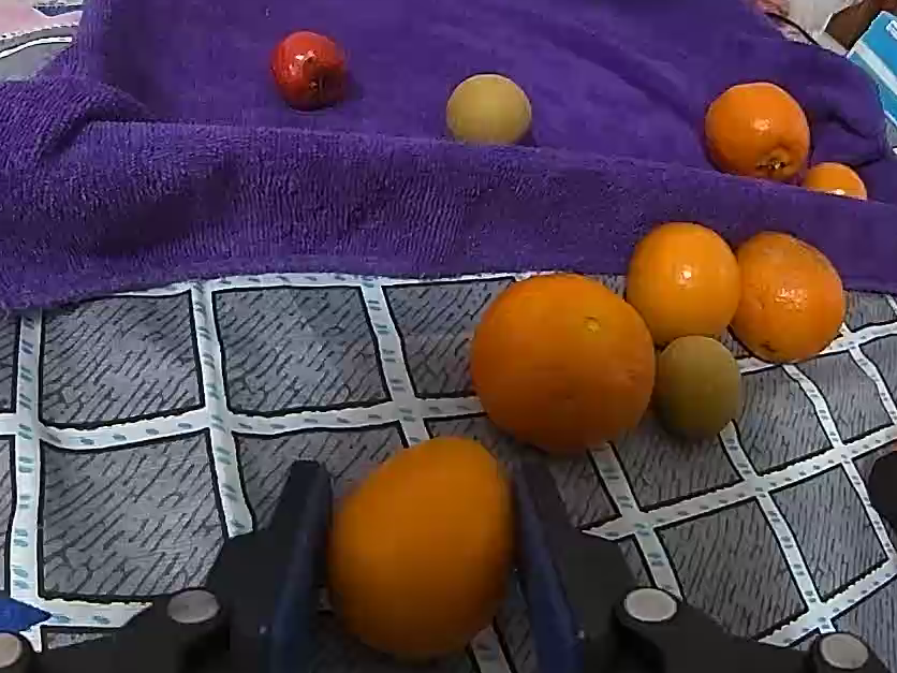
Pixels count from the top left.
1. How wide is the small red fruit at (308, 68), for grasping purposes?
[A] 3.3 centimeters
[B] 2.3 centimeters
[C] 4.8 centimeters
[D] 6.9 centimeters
[B]
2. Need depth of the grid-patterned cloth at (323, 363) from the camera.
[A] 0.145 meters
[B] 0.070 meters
[A]
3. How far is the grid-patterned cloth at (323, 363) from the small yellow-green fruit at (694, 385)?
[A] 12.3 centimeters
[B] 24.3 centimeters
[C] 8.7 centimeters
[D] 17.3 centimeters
[C]
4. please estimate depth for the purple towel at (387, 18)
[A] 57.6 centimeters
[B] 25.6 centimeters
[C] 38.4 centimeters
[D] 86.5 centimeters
[B]
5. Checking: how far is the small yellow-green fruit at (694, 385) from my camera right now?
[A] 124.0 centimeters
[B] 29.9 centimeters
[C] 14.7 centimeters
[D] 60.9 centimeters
[C]
